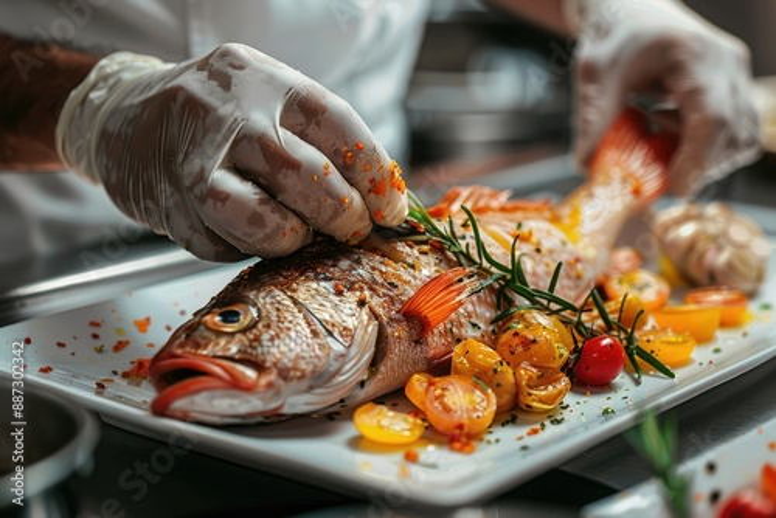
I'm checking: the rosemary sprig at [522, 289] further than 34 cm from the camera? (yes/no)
yes
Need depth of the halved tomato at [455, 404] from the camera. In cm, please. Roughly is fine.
64
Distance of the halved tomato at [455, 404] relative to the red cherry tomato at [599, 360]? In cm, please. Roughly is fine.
9
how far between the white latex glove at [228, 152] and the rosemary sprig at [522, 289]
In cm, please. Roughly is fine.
16
